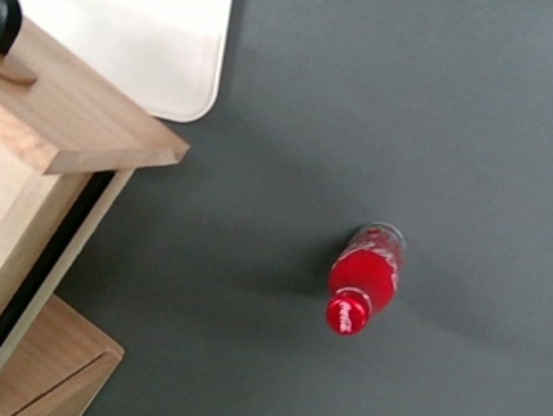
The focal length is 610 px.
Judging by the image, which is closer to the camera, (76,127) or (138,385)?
(76,127)

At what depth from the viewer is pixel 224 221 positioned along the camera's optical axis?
61.3 centimetres

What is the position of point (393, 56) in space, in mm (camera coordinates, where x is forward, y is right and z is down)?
(542, 105, -134)

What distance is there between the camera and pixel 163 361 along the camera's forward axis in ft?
2.164

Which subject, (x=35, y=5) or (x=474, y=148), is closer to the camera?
(x=474, y=148)

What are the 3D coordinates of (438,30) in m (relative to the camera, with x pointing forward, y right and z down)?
(0.528, 0.141, -0.155)

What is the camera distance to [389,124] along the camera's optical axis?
554 millimetres

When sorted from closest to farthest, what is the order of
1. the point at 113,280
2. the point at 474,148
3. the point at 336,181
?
the point at 474,148 → the point at 336,181 → the point at 113,280

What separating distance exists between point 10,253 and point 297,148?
29.7 cm

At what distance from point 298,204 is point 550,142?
0.782ft

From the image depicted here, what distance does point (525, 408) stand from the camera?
1.855ft

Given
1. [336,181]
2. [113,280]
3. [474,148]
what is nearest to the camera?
[474,148]

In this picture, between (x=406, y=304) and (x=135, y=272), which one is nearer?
(x=406, y=304)

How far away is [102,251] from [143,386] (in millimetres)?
151

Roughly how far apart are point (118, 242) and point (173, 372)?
14.8 centimetres

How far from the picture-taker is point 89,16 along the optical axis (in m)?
0.607

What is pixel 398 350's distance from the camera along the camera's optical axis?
0.589 metres

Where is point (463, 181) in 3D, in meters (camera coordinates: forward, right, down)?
(0.544, 0.171, -0.024)

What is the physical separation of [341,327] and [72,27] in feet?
1.315

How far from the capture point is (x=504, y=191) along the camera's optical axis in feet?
1.758

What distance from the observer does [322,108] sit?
22.33 inches

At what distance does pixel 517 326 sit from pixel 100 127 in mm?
411

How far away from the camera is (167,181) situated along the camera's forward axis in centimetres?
62.1
